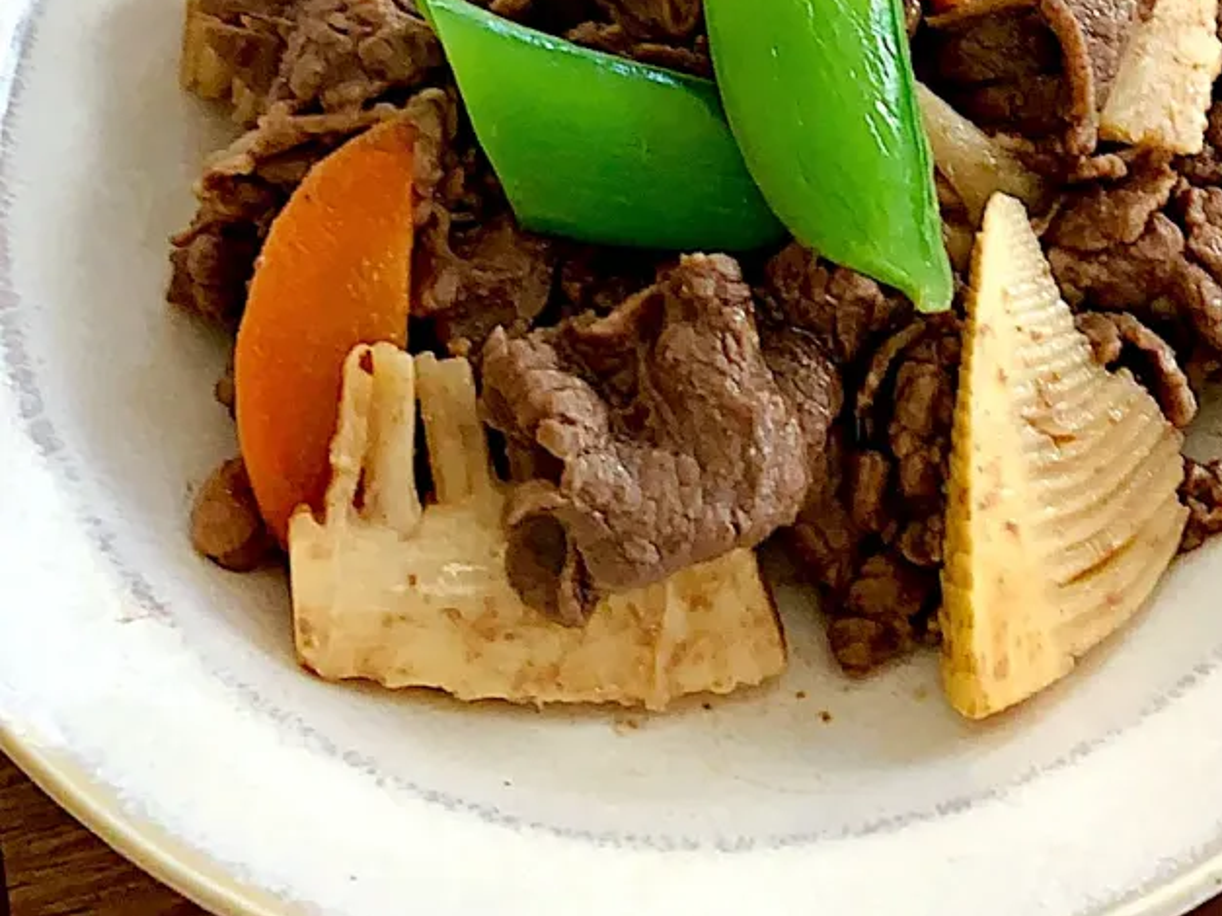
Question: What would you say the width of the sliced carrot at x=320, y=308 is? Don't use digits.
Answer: Two centimetres

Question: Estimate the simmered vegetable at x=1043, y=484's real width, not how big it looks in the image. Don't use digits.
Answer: Three centimetres

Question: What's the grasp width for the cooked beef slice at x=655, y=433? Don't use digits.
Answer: Three centimetres

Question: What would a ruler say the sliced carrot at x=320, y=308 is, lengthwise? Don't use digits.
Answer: Five centimetres

